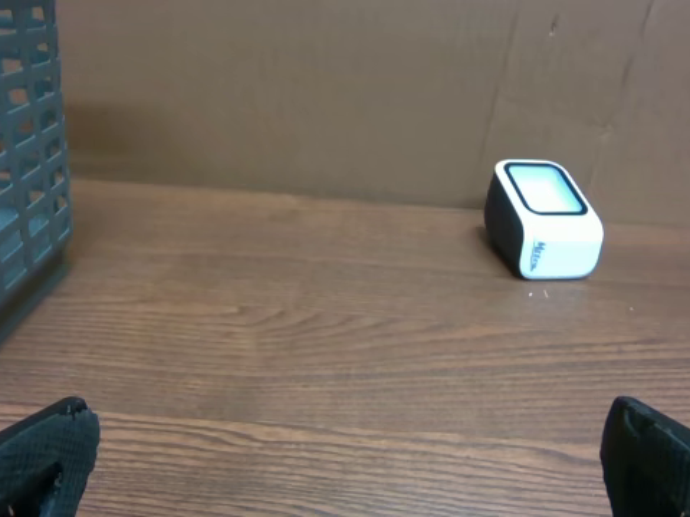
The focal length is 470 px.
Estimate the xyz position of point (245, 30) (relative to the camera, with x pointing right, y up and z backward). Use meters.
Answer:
(-0.117, 0.266, -0.542)

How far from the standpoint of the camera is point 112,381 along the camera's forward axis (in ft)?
1.045

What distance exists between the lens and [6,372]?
1.038 feet

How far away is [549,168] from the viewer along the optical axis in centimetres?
52.2

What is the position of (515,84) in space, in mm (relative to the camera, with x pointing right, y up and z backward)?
(203, 208, -557)

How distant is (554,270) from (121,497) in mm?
424

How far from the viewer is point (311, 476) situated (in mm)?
270

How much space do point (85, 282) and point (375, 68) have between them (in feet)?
1.290

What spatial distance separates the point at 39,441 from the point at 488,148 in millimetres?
596

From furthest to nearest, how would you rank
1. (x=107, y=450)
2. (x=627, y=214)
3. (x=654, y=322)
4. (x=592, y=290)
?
(x=627, y=214), (x=592, y=290), (x=654, y=322), (x=107, y=450)

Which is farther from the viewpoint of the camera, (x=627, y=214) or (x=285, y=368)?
(x=627, y=214)

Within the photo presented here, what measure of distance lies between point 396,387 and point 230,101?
42.2 centimetres

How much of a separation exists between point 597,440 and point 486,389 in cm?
7.6

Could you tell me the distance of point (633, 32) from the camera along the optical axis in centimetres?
52.3

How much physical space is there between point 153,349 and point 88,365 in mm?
44

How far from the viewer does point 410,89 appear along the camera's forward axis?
1.858 ft

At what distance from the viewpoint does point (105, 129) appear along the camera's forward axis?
611 millimetres

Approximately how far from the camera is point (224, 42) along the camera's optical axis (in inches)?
21.66

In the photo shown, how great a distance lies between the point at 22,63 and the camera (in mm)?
304

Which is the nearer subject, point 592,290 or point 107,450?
point 107,450

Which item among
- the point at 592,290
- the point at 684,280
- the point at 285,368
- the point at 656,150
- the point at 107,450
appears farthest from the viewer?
the point at 656,150

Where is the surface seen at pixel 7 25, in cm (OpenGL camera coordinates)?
(-21.0, 14.6, -28.5)

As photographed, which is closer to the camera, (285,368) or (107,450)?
(107,450)
